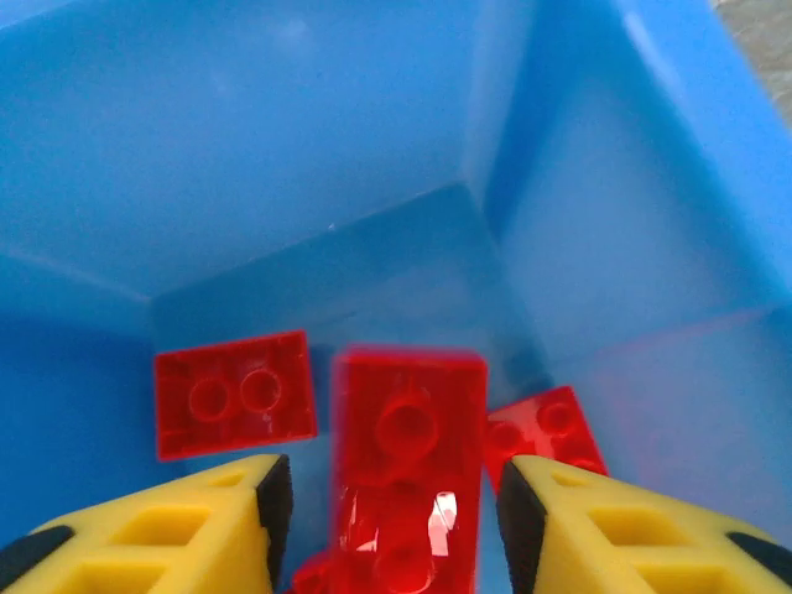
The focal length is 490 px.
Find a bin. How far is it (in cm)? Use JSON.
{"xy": [540, 185], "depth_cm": 11.6}
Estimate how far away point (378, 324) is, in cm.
16.7
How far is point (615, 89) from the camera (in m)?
0.073
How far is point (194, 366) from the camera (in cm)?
14.8
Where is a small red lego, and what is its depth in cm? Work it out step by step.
Position in the image: (238, 395)
Endpoints: (156, 408), (310, 383)
Size in the image = √((310 − 156)² + (408 − 383)²) = 156 px
Actual size ≈ 4.7 cm
Depth = focal length × actual size / size in the image = 490 × 4.7 / 156 = 14.8 cm
